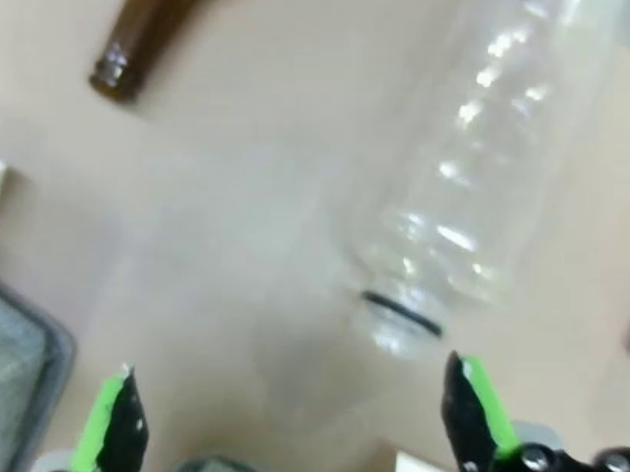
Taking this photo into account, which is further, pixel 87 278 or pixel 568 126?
pixel 568 126

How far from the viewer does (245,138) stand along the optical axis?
275mm

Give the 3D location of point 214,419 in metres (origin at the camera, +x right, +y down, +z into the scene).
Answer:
(-0.049, 0.091, 0.262)

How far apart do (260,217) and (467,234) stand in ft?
0.358

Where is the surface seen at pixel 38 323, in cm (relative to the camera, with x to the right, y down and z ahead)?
(-13.4, 4.2, 24.6)

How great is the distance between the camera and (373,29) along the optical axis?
0.291 metres

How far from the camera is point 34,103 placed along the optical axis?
25.9 centimetres

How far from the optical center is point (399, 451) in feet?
0.902

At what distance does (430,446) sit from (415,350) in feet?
0.176

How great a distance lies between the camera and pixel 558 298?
0.295 meters

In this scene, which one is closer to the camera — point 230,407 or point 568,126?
point 230,407

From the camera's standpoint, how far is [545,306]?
293 millimetres

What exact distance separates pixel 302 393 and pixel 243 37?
0.186 meters

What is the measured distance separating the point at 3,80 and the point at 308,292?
0.650 feet

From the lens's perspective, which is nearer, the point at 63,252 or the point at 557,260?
the point at 63,252

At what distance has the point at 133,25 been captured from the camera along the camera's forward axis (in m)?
0.234

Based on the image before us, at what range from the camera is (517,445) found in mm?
102

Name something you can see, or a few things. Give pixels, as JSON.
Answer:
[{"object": "clear plastic bottle", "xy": [485, 150]}]
